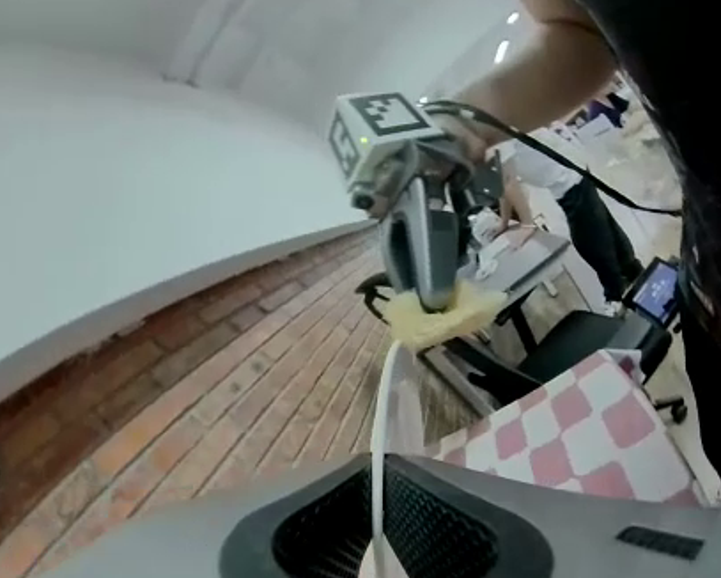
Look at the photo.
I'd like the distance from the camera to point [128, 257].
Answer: about 41.4 cm
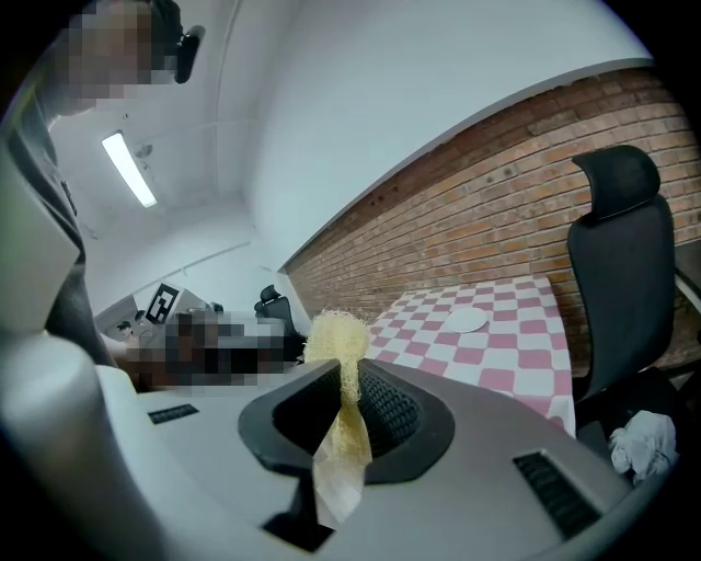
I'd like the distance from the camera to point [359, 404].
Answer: about 9.7 cm
